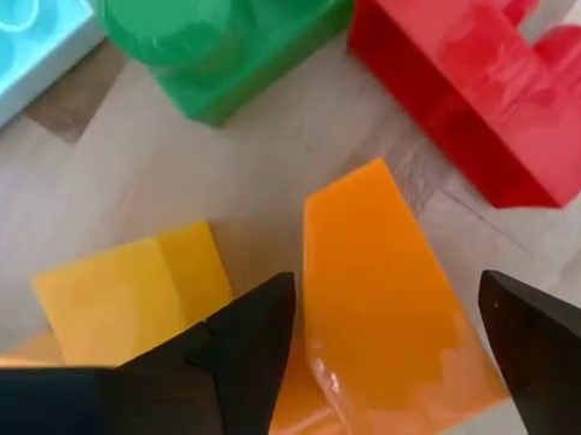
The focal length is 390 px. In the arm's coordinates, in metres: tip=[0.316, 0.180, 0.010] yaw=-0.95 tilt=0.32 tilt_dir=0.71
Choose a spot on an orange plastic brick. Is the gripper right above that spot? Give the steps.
Orange plastic brick: at (375, 301)
Spot straight below the gripper: (385, 287)
Error right in the picture ≈ -0.004 m
Error up in the picture ≈ 0.002 m
Picture right, in the arm's axes = (cos(yaw), sin(yaw)) = (cos(-0.95), sin(-0.95)) = (0.582, -0.813)
Picture up, in the arm's axes = (-sin(yaw), cos(yaw)) = (0.813, 0.582)
Move = error right × picture right + error up × picture up = -0.004 × (0.582, -0.813) + 0.002 × (0.813, 0.582) = (-0.001, 0.004) m
Target = tip + move = (0.316, 0.180) + (-0.001, 0.004) = (0.315, 0.184) m
Length of the move = √((-0.001)² + 0.004²) = 0.004 m
Lined up (within 0.02 m)? 0.004 < 0.02, so yes
